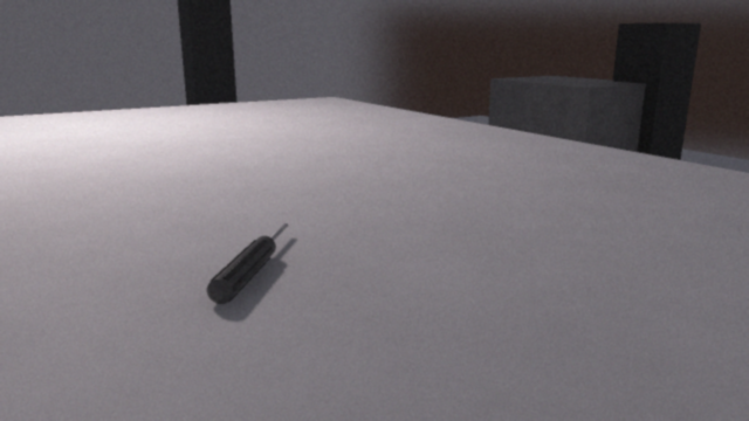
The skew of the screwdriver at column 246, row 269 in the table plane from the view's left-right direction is 81 deg.
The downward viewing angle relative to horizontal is 17 deg.
